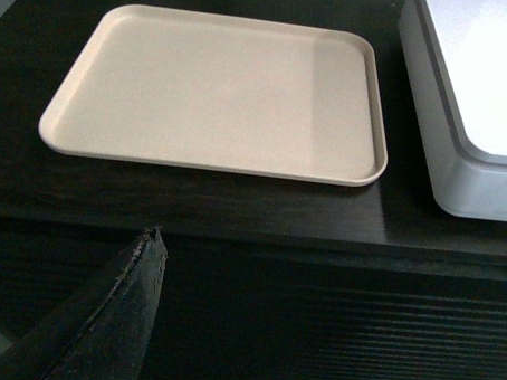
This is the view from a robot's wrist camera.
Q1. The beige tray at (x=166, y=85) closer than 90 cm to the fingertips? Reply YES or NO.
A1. YES.

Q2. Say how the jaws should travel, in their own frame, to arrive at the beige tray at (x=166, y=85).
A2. 14.4 cm to the left, 11.5 cm down and 33.5 cm forward.

